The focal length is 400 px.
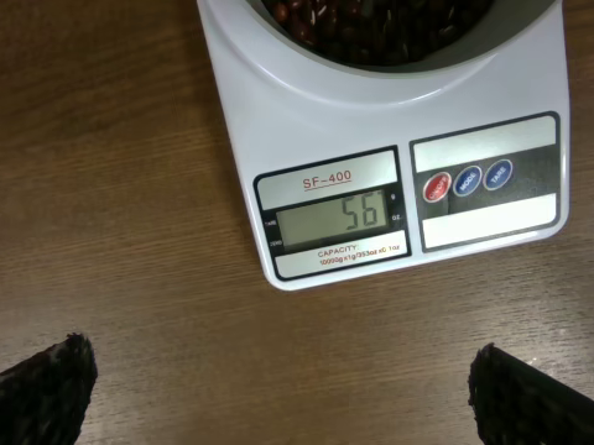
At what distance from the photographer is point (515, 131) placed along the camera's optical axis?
7.22 inches

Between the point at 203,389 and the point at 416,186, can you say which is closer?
the point at 416,186

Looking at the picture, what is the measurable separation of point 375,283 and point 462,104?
10.0cm

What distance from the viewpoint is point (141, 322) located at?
22.5cm

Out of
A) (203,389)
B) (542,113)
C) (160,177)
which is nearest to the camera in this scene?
(542,113)

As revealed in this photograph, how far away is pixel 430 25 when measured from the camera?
7.42 inches

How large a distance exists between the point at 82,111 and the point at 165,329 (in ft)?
0.410

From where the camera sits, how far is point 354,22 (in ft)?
0.621

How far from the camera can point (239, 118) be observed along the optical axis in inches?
7.05

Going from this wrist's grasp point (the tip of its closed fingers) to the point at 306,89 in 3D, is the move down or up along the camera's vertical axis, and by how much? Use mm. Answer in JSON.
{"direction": "up", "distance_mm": 91}

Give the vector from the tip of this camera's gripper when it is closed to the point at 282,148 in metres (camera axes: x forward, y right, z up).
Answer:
(0.088, -0.004, 0.067)

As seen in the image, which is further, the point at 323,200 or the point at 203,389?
the point at 203,389

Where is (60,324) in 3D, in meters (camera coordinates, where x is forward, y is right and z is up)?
(0.226, -0.135, -0.058)

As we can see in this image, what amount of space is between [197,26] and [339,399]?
0.216 m

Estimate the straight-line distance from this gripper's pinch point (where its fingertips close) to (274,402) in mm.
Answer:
156

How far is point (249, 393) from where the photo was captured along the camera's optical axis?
0.233 metres

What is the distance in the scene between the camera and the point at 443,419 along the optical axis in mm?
235

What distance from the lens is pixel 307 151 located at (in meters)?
0.184

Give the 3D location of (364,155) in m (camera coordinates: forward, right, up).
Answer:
(0.185, 0.031, 0.031)

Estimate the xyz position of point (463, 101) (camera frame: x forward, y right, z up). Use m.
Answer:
(0.179, 0.074, 0.054)

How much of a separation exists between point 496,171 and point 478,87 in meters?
0.040

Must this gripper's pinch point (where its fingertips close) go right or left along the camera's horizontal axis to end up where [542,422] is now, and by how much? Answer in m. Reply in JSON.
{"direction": "right", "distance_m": 0.048}

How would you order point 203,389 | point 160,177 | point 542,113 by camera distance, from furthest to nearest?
point 203,389, point 160,177, point 542,113

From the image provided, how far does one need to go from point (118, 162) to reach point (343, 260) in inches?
5.02

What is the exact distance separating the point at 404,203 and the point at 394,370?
10.0 centimetres

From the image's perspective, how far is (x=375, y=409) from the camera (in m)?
0.234

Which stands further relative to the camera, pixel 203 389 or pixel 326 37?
pixel 203 389
